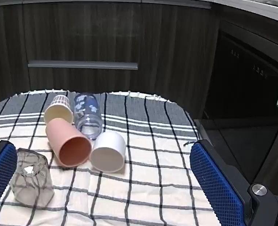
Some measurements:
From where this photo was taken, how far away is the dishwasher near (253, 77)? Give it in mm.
I'd estimate 750 millimeters.
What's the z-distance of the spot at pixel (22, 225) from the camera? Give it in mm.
Roughly 292 millimeters.
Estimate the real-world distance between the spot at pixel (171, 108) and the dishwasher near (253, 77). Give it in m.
Estimated: 0.357 meters.
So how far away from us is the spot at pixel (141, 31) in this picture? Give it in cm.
Depth: 102.4 centimeters.
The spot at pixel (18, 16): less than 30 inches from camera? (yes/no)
no
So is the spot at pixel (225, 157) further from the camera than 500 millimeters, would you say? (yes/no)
yes
